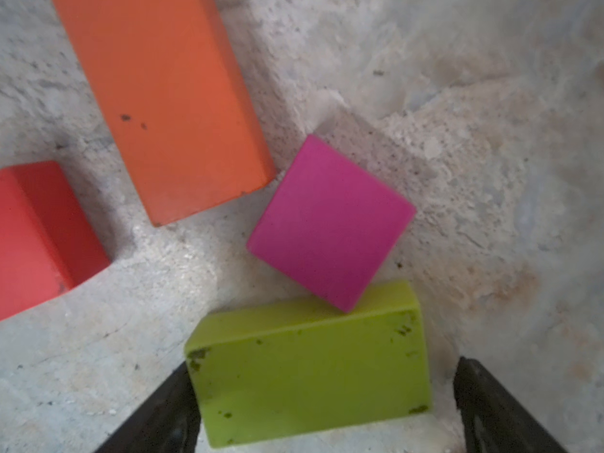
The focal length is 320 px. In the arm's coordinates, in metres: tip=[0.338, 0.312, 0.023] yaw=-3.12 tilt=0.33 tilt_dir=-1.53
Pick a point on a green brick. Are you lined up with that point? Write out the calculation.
Green brick: at (294, 367)
Where the gripper would land: (324, 379)
Offset right in the picture ≈ -0.007 m
Offset up in the picture ≈ 0.011 m
Picture right, in the arm's axes = (cos(yaw), sin(yaw)) = (cos(-3.12), sin(-3.12)) = (-1.000, -0.022)
Picture up, in the arm's axes = (-sin(yaw), cos(yaw)) = (0.022, -1.000)
Move = offset right · picture right + offset up · picture up = -0.007 · (-1.000, -0.022) + 0.011 · (0.022, -1.000) = (0.007, -0.011) m
Target = tip + move = (0.338, 0.312) + (0.007, -0.011) = (0.345, 0.301) m
Length of the move = √(0.007² + (-0.011)²) = 0.013 m
Lined up (within 0.02 m)? 0.013 < 0.02, so yes
